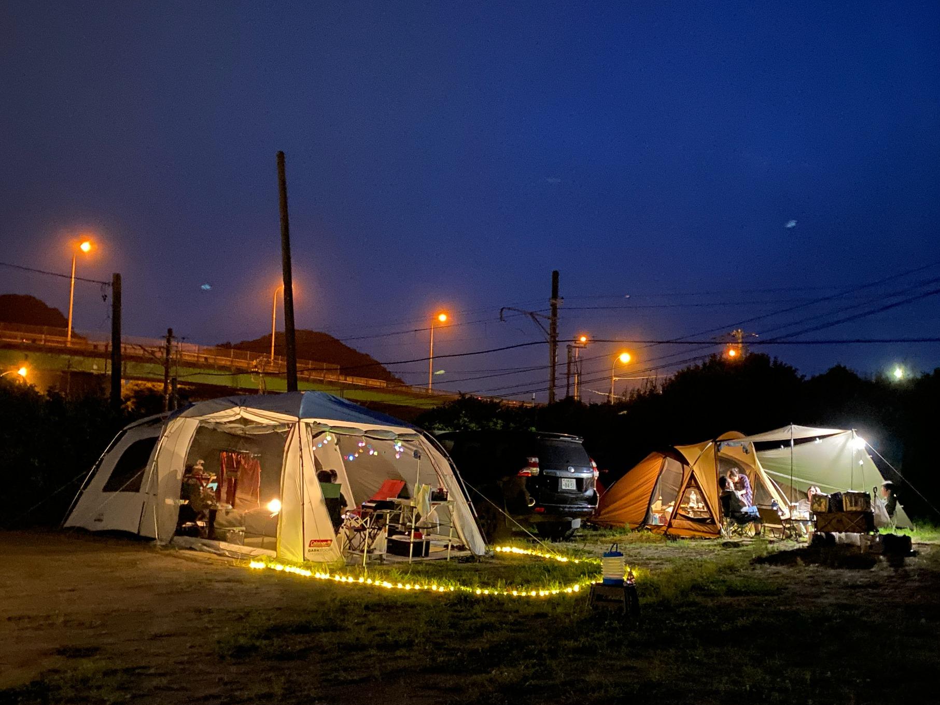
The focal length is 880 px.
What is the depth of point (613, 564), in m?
7.547
